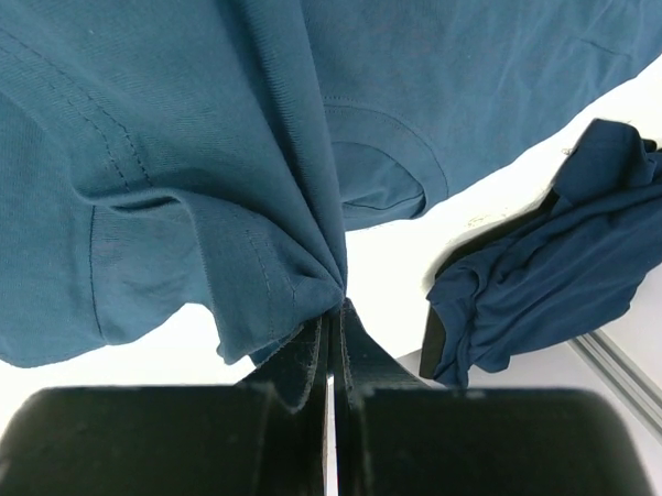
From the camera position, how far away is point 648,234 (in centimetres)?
35.1

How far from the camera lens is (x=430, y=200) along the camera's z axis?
265 mm

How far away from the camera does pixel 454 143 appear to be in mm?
242

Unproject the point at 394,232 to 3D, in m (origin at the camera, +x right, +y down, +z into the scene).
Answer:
(0.043, -0.010, 0.288)

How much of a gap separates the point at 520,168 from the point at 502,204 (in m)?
0.031

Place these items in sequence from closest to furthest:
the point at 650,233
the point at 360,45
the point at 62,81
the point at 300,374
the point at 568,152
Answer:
the point at 300,374 < the point at 62,81 < the point at 360,45 < the point at 568,152 < the point at 650,233

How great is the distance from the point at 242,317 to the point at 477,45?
168 millimetres

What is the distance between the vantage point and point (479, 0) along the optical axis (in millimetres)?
190

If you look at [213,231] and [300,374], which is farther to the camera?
[213,231]

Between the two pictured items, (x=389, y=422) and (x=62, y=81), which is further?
(x=62, y=81)

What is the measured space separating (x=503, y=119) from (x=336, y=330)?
19.0cm

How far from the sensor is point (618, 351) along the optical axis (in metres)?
0.500

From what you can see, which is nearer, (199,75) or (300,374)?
(300,374)

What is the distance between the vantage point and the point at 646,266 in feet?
1.299

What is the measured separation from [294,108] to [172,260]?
8.8cm

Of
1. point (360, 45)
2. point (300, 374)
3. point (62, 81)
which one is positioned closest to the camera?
point (300, 374)

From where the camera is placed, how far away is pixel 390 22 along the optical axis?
0.588ft

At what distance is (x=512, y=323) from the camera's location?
0.381 metres

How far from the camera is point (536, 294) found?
13.69 inches

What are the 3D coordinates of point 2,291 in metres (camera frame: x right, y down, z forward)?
(-0.131, 0.018, 0.172)

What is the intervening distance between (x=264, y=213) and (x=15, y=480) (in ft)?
0.439

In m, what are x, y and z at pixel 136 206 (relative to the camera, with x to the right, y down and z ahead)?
(-0.076, -0.016, 0.168)

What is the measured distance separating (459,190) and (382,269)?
0.079m
